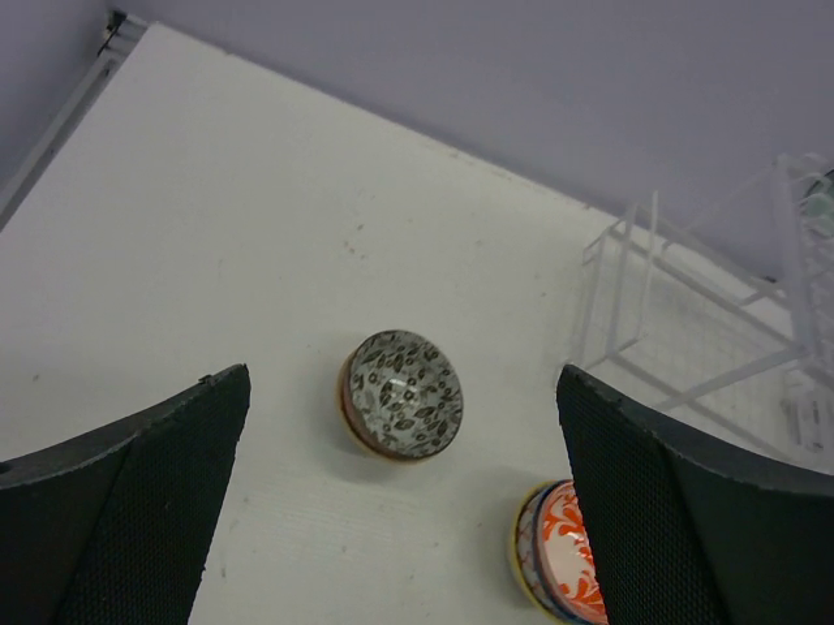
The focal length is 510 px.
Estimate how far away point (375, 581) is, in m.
0.43
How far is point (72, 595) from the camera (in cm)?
7.9
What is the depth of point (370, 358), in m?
0.48
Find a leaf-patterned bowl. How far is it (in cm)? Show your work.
Pixel: (400, 384)
Opposite edges: (401, 331), (401, 461)
Apparent size = 461 − 331 = 130 px
Physical size ≈ 11.8 cm
Depth = focal length × physical size / apparent size = 510 × 11.8 / 130 = 46.3 cm
